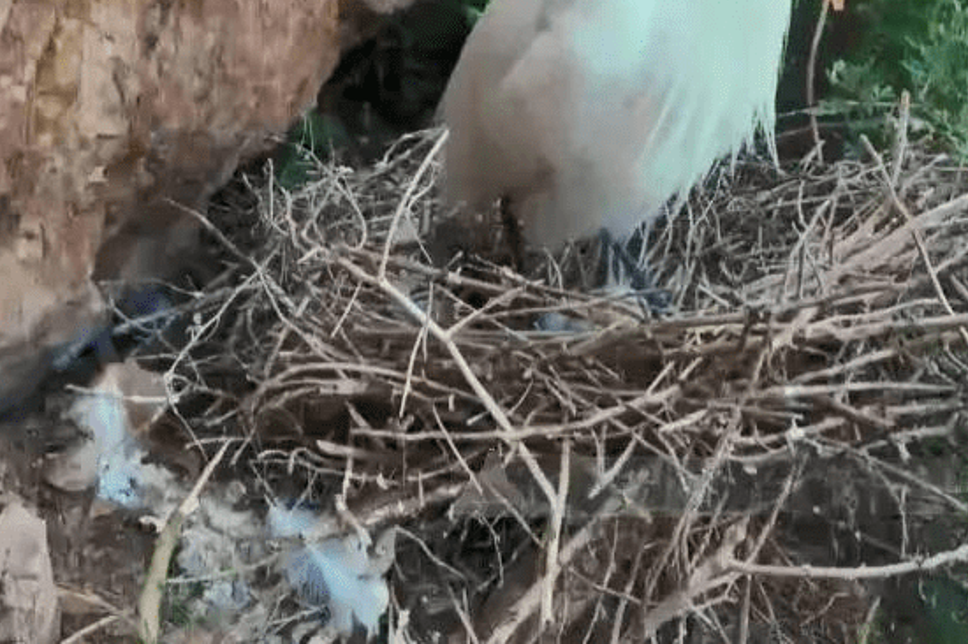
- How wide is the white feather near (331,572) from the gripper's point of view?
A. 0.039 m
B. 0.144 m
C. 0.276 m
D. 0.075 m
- A
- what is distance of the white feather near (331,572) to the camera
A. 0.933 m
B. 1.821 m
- A
